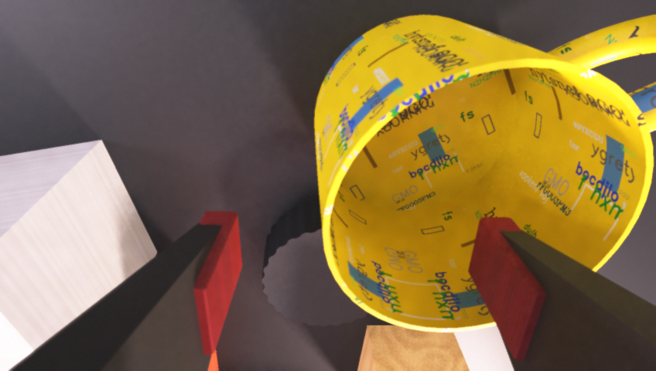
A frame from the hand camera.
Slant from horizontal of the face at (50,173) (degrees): 90 deg
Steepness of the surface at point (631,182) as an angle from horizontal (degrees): 90 deg
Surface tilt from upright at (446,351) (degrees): 0 deg
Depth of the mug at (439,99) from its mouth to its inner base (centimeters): 6 centimeters
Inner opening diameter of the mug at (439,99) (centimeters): 7 centimeters
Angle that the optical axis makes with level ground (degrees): 59 deg
